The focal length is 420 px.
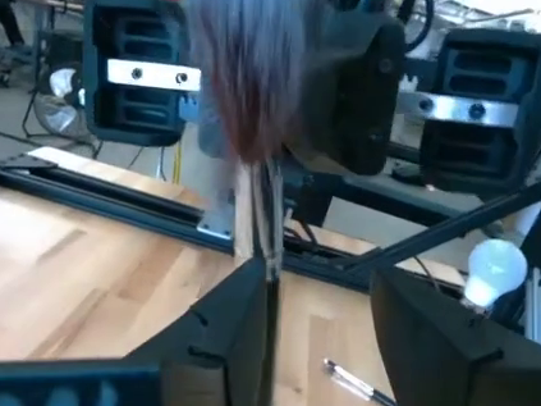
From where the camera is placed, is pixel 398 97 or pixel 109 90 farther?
pixel 109 90

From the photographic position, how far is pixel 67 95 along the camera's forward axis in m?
2.928

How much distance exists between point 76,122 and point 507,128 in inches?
126.96

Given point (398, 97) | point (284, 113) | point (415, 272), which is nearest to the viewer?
point (284, 113)

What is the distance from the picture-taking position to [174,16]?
0.174 metres

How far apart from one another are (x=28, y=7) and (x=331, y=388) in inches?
181.98

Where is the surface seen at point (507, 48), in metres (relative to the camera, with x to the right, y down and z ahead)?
(0.093, -0.061, 0.158)

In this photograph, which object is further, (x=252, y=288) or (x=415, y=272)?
(x=415, y=272)

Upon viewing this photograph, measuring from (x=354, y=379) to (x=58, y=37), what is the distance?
12.485ft

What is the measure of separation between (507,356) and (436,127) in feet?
0.420

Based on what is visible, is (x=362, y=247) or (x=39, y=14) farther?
(x=39, y=14)

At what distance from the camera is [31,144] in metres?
2.802

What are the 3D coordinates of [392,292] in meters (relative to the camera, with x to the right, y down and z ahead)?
(0.026, 0.019, 0.087)

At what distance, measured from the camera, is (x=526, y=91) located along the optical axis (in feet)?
0.513

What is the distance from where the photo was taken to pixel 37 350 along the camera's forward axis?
340 mm

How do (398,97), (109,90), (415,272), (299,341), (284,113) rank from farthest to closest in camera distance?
(415,272) > (299,341) > (109,90) > (398,97) > (284,113)

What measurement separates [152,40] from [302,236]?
0.478m

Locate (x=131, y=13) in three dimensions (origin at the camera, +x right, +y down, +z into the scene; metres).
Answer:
(-0.058, -0.079, 0.175)

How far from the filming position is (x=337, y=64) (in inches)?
5.28

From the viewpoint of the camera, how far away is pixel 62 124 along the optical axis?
2.942 m

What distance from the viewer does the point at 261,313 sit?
9.3cm

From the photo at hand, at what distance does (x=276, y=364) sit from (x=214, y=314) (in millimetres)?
350

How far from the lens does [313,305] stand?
505mm
